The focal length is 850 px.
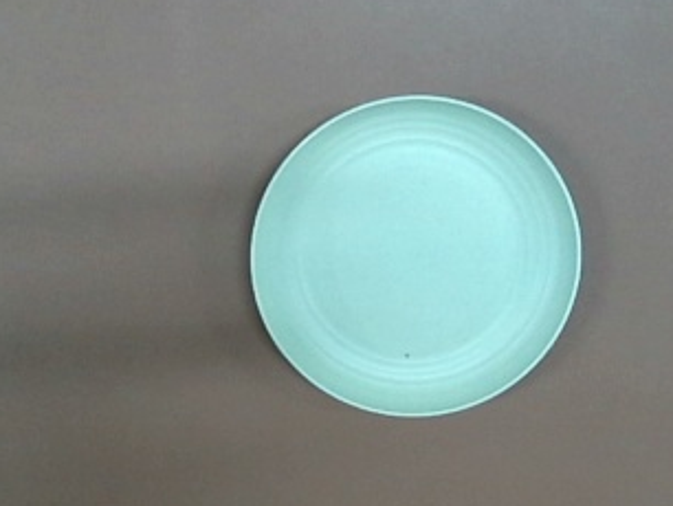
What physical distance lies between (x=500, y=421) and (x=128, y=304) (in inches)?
11.28

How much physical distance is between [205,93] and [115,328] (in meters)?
0.184

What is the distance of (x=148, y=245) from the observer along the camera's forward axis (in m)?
0.608

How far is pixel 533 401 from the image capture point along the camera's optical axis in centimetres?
62.5

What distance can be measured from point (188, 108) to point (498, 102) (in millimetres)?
211

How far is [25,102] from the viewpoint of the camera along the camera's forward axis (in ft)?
1.930

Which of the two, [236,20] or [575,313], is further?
[575,313]

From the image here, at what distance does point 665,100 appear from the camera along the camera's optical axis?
572 mm

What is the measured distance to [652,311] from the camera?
60.6 centimetres

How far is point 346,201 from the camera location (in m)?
0.591

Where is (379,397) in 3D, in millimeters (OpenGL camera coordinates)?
(31, -104, -610)

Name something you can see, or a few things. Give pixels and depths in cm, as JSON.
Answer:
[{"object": "green plate", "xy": [416, 254], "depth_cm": 59.9}]

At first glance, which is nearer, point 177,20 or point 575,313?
point 177,20

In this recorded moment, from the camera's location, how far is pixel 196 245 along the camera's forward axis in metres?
0.607

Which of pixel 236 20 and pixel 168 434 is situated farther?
pixel 168 434

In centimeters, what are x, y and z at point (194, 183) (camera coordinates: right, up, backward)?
(-9.9, 4.8, -59.7)

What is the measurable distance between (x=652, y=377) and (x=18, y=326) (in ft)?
1.530

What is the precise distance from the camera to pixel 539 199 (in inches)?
22.90
